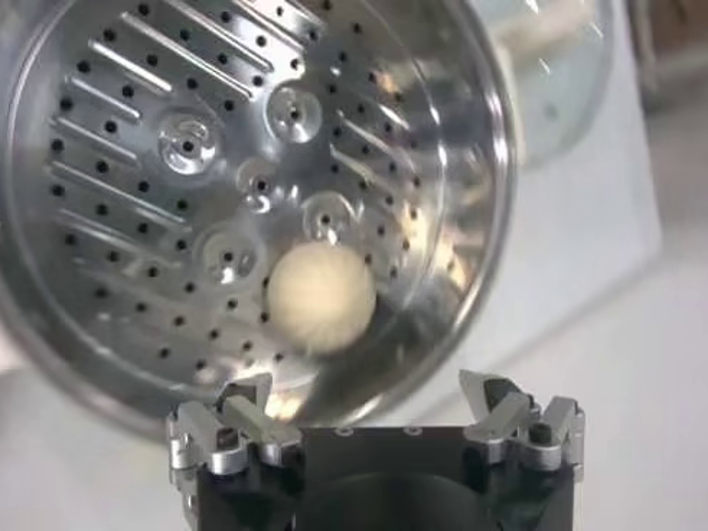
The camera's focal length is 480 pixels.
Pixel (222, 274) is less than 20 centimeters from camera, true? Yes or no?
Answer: no
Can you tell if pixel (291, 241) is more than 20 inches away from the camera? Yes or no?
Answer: no
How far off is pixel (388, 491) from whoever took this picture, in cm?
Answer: 13.2 centimeters
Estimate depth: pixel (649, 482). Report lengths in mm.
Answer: 422 millimeters
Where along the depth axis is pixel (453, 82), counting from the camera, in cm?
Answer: 31.7 centimeters
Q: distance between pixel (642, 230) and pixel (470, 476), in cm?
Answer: 67.5 centimeters
